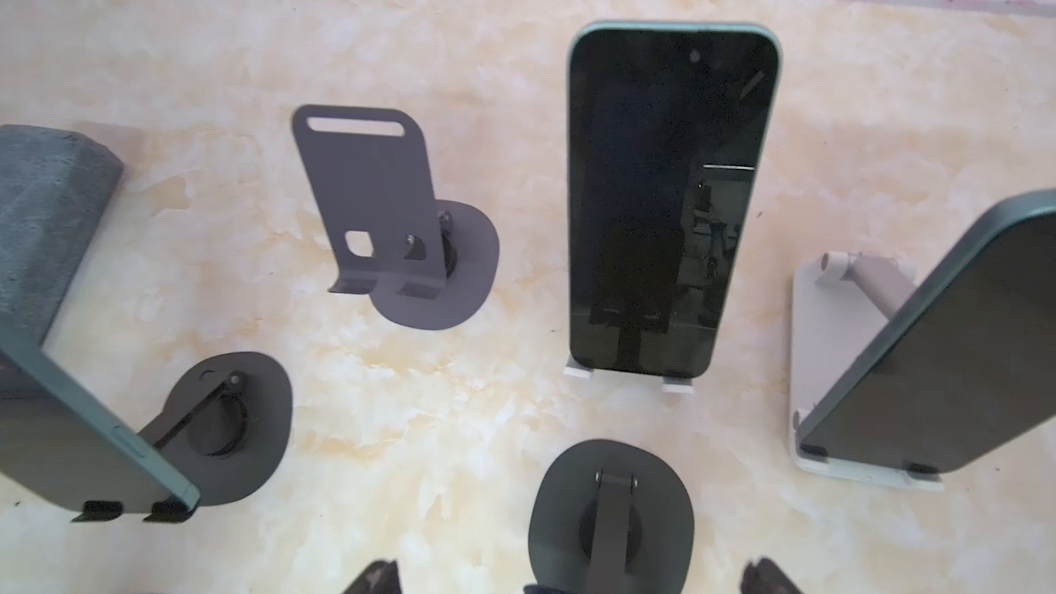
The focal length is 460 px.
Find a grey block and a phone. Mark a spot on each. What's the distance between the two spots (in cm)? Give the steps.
Grey block: pixel (17, 228), depth ~ 28.7 cm
Phone: pixel (673, 88), depth ~ 15.7 cm
Gap in the image plane ~ 37.8 cm
Depth gap = 28.7 - 15.7 = 13.0 cm
Distance = sqrt(gap in the image plane**2 + depth gap**2) = sqrt(37.8**2 + 13.0**2) = 40.0 cm
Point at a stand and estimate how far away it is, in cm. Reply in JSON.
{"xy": [426, 263], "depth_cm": 23.3}
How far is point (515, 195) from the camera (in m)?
0.303
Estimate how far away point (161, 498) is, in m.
0.208
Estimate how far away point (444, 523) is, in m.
0.246
